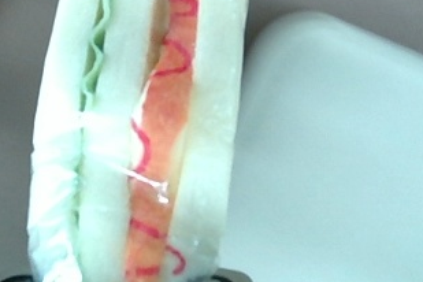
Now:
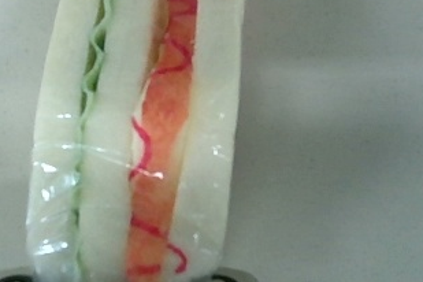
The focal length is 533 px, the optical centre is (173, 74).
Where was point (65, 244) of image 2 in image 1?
moved
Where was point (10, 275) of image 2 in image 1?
on the gripper
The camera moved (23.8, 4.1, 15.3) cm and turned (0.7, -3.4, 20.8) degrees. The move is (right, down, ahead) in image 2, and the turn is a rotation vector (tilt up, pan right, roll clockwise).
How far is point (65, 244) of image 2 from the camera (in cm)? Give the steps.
Same point in image 1: it moved, so can't triangulate
Estimated depth ≈ 11.3 cm
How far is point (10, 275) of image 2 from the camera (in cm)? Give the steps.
Same point in image 1: it moves with the camera, so can't triangulate
Estimated depth ≈ 12.2 cm
